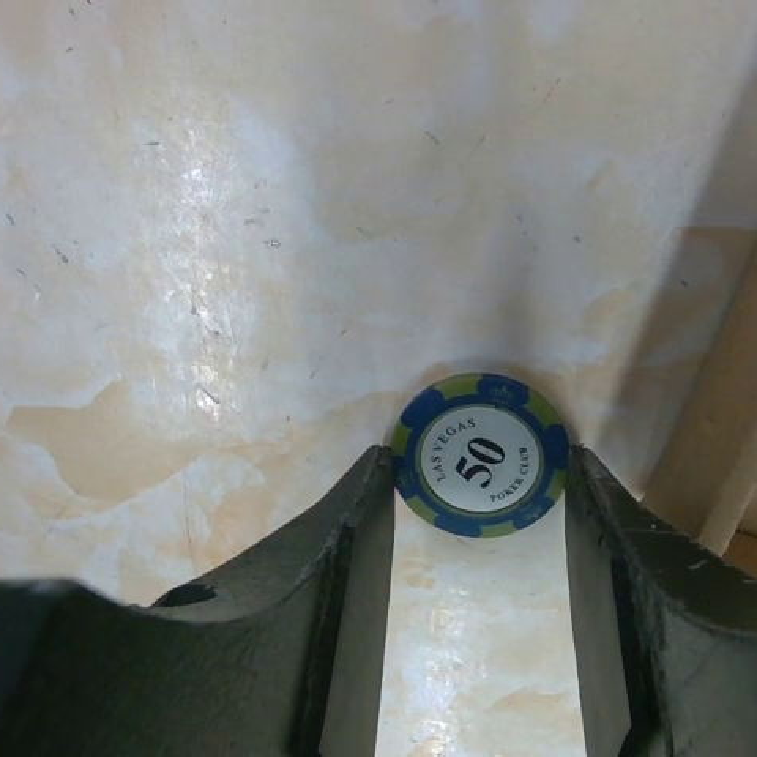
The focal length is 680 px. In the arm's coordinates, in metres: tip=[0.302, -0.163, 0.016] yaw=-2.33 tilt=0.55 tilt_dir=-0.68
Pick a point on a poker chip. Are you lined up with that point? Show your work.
Poker chip: at (481, 434)
Where the gripper would land: (480, 466)
Gap right in the picture ≈ 0.000 m
Gap up in the picture ≈ 0.008 m
Picture right, in the arm's axes = (cos(yaw), sin(yaw)) = (cos(-2.33), sin(-2.33)) = (-0.688, -0.725)
Picture up, in the arm's axes = (-sin(yaw), cos(yaw)) = (0.725, -0.688)
Move = gap right × picture right + gap up × picture up = 0.000 × (-0.688, -0.725) + 0.008 × (0.725, -0.688) = (0.006, -0.006) m
Target = tip + move = (0.302, -0.163) + (0.006, -0.006) = (0.308, -0.169) m
Length of the move = √(0.006² + (-0.006)²) = 0.008 m
Lined up (within 0.02 m)? 0.008 < 0.02, so yes
